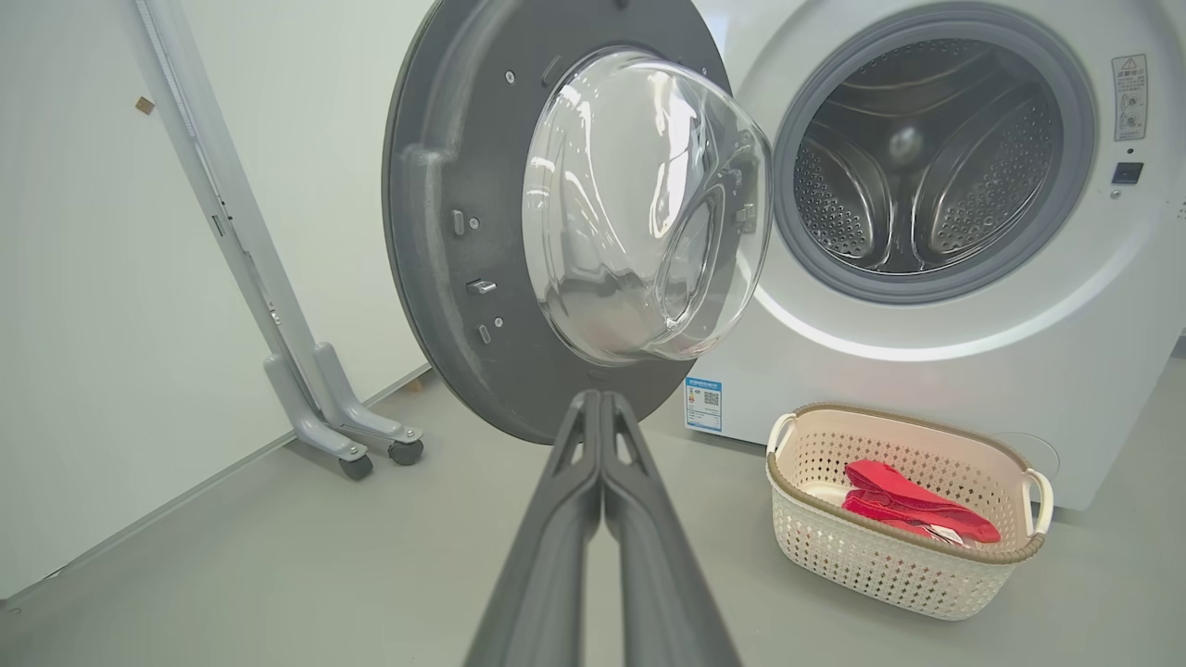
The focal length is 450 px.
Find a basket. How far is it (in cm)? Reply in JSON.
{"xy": [829, 545], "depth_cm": 55.3}
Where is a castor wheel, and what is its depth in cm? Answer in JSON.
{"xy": [356, 469], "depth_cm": 68.4}
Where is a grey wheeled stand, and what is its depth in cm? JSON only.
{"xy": [335, 424], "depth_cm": 78.7}
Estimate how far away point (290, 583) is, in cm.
54.4
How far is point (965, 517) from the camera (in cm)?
55.8
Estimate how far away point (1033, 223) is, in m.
0.502
